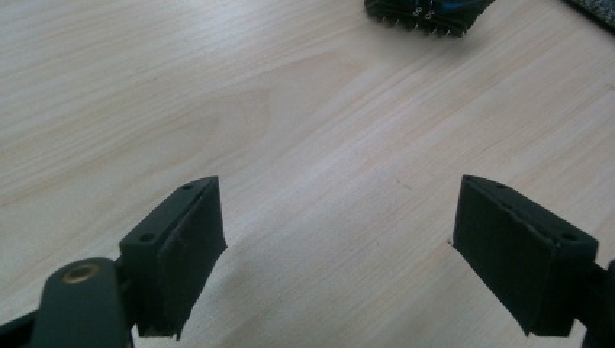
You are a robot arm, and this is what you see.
Estimate the camera's range to the spot at [517, 50]. Use inches. Leave out the unit.

7.5

What distance is the spot at [79, 280] from the camera at? Use inches. Leave out the unit.

2.4

Find the distance between the spot at [135, 148] and the camera. Use inches. Leave out the unit.

5.6

Need depth of the spot at [50, 289] from the camera. Use inches. Leave out the unit.

2.3

Please verify whether the lens is less than 6 inches from the spot at [315, 277].

yes

I want to know how far the spot at [225, 77] is from the camera. Use inches. Leave out the unit.

6.4

Depth estimate for the spot at [51, 238], please. Use inches. Leave out the unit.

4.8

